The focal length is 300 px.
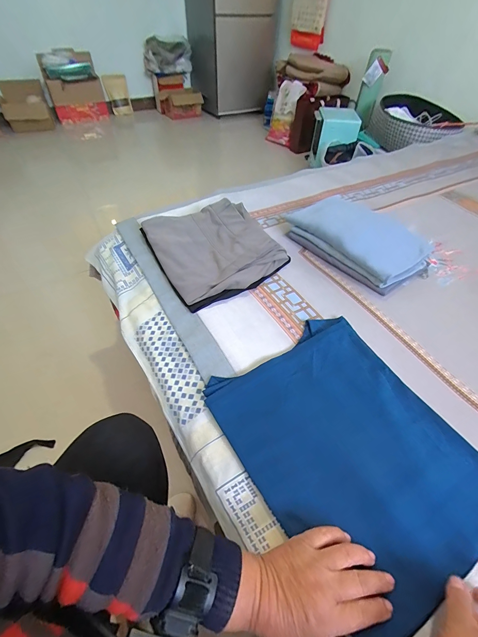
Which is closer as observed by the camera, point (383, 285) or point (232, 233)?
point (383, 285)

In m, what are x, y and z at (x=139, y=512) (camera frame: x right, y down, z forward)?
(-0.093, 0.181, 0.282)

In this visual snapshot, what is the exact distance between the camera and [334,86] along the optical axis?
6.996 ft

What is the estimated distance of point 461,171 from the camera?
3.220 ft

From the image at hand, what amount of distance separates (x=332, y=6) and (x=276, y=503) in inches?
115.27

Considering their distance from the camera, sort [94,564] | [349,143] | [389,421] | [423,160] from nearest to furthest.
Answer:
[94,564] < [389,421] < [423,160] < [349,143]

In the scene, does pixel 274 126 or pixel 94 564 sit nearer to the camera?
pixel 94 564

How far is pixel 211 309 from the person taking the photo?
55.0 cm

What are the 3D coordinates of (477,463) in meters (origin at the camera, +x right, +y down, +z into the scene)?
(0.300, 0.182, 0.380)

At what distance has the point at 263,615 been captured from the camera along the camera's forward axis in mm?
276

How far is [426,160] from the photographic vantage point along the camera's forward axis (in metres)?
1.025

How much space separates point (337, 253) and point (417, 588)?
1.705 ft

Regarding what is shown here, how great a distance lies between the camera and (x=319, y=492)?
37.2cm

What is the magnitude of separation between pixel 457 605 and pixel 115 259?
0.737 metres

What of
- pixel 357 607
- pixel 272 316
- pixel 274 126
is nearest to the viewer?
pixel 357 607

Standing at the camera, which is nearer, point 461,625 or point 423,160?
point 461,625

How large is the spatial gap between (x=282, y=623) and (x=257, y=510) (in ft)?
0.357

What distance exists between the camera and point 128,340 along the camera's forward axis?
583 millimetres

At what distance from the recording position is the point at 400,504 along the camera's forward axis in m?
0.350

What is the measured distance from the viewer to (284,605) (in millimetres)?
276

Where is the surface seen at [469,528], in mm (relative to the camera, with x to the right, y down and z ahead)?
(255, 232, 334)

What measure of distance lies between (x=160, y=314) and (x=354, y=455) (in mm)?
388

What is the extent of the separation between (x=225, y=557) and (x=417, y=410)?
31.5 cm
